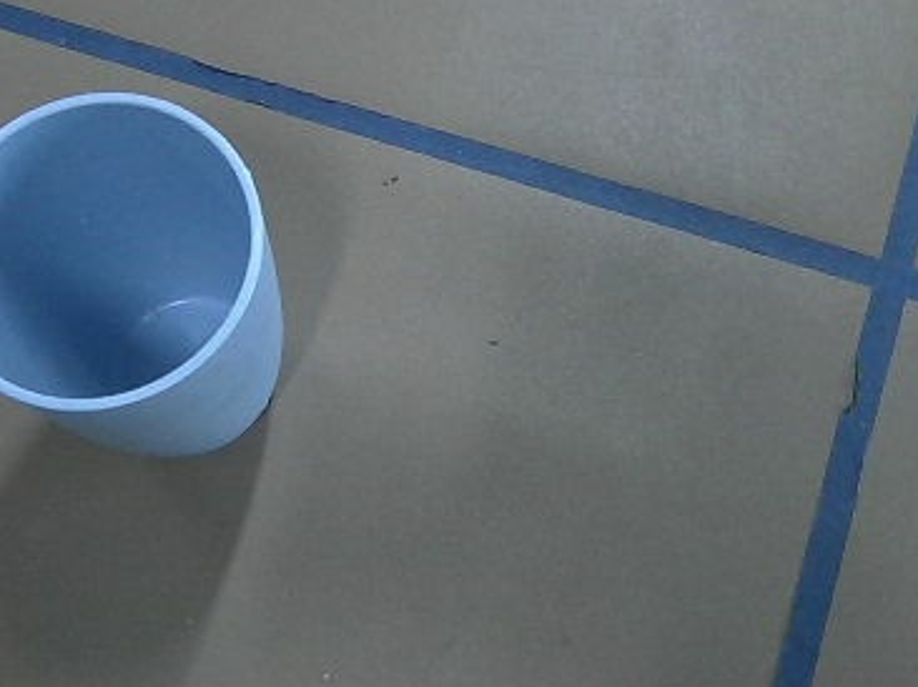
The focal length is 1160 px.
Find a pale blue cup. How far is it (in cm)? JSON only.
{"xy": [101, 277], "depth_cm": 34.4}
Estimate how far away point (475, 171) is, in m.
0.381
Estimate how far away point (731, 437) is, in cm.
34.6
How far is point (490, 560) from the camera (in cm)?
33.9
